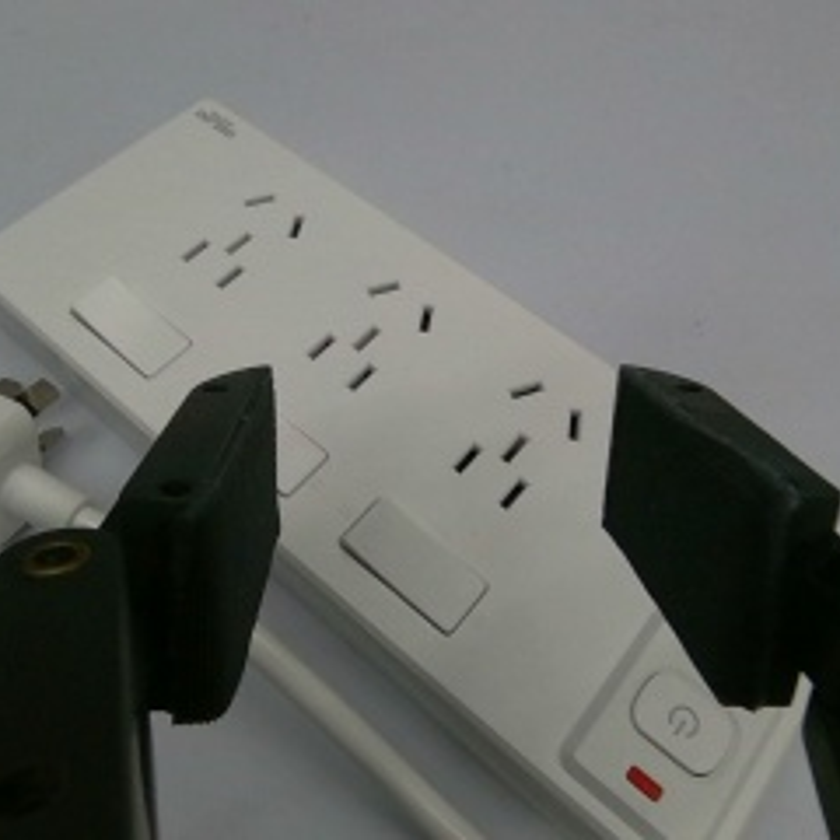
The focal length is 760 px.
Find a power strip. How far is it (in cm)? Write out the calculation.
Location: (208, 264)
Edges: (105, 165), (771, 764)
Size in pixels = √((771 - 105)² + (764 - 165)²) = 896 px
Physical size ≈ 21.1 cm
Distance = focal length × physical size / size in pixels = 760 × 21.1 / 896 = 17.9 cm
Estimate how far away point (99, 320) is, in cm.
18.1
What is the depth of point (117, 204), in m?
0.200
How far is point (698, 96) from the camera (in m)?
0.267
